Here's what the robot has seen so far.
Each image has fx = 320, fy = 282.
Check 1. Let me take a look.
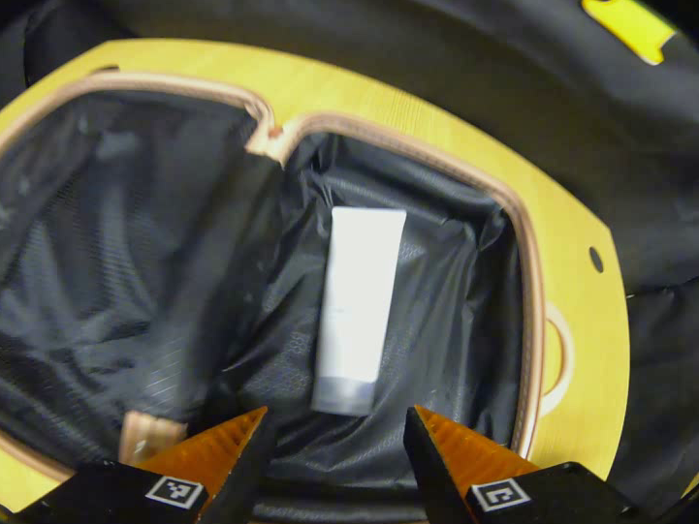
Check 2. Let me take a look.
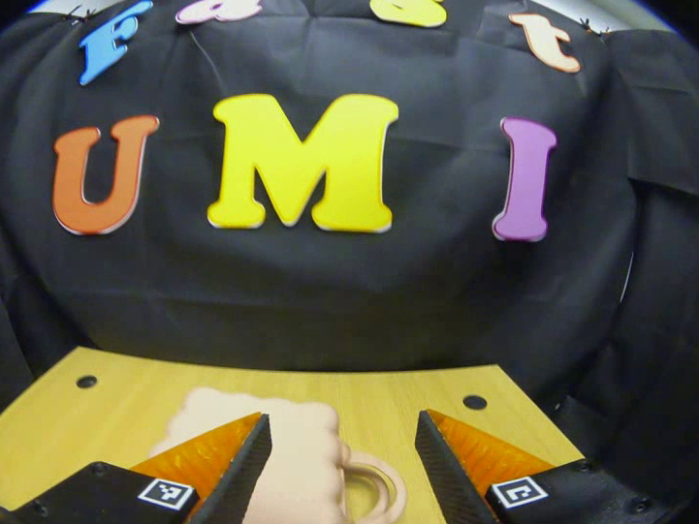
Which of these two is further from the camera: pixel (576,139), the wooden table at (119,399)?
pixel (576,139)
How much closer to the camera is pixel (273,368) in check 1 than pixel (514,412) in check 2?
26.6 centimetres
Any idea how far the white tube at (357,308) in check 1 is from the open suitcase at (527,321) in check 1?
13.6 centimetres
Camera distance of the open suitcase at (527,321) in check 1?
21.0 centimetres
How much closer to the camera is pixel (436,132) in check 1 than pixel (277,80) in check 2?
10.3 centimetres
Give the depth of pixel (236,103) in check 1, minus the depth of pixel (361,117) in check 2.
-32.4 centimetres
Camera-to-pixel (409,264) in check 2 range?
57.8 centimetres
